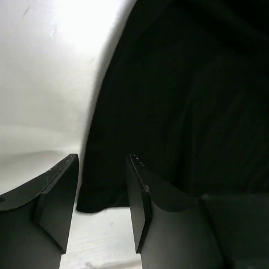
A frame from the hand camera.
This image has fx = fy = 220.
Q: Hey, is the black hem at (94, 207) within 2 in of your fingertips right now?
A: no
